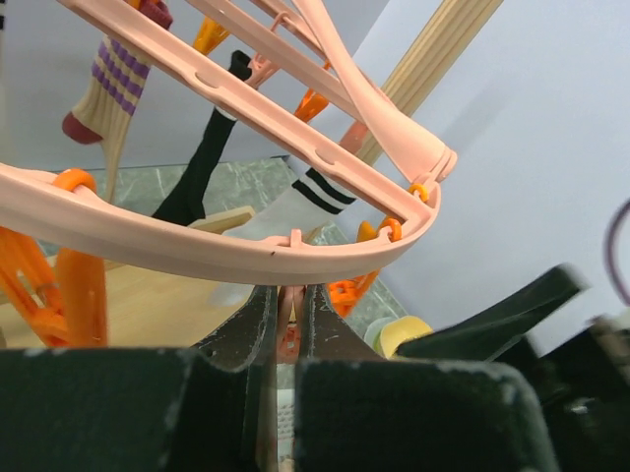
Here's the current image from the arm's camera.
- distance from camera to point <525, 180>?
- Estimated at 25.8 in.
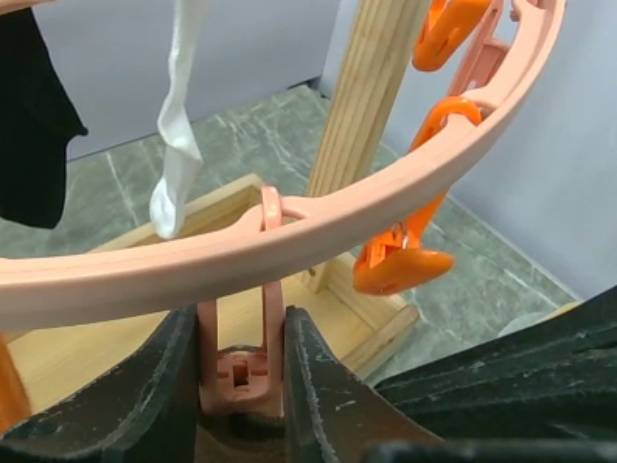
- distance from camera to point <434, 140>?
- Estimated at 5.6 in.
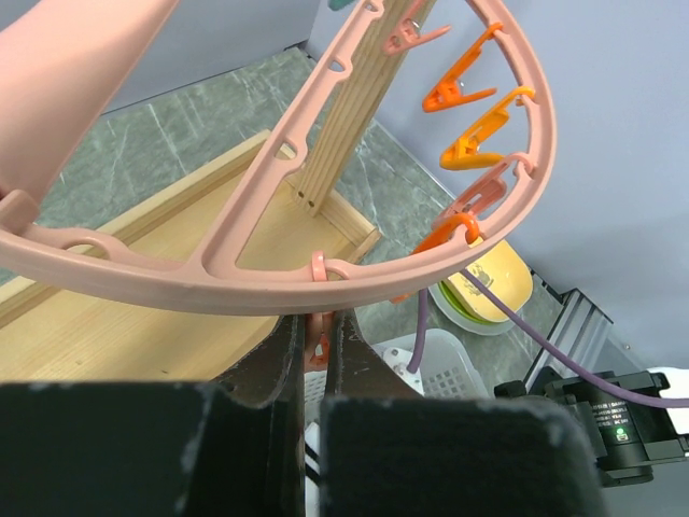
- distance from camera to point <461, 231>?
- Estimated at 6.1 in.
